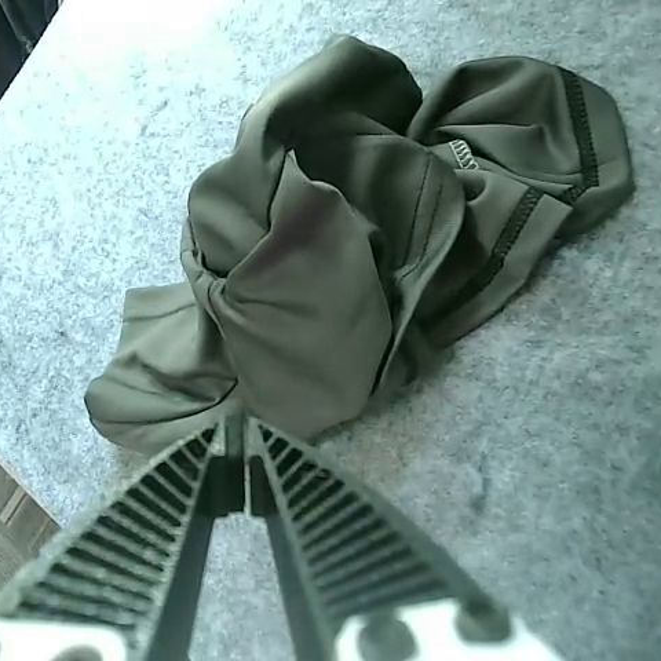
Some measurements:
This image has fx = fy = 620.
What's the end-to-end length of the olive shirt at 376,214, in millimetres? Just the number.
253
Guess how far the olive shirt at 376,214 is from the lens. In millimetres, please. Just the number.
242
